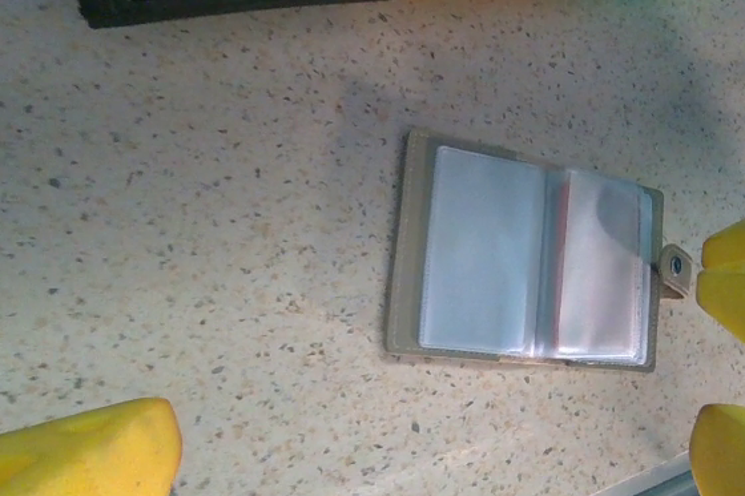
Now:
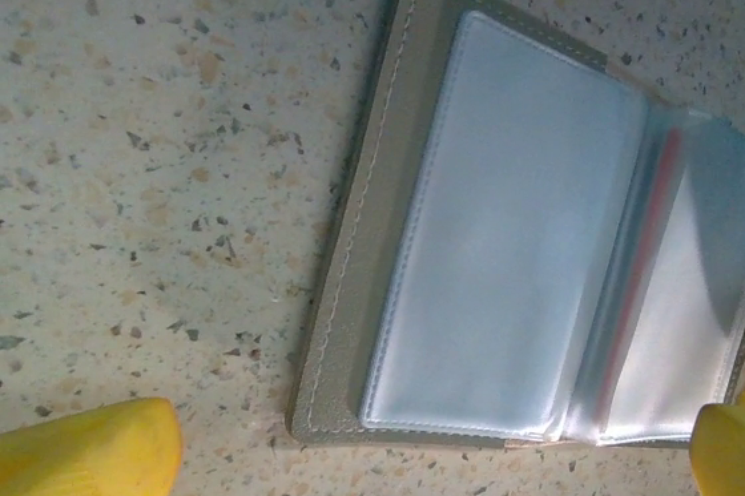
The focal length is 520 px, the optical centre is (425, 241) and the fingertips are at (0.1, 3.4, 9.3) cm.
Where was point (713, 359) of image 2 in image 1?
[627, 308]
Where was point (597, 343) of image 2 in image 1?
[539, 303]
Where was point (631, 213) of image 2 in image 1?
[548, 229]
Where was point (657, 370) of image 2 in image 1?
[586, 313]
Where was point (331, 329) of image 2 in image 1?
[399, 298]
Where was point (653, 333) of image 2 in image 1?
[575, 292]
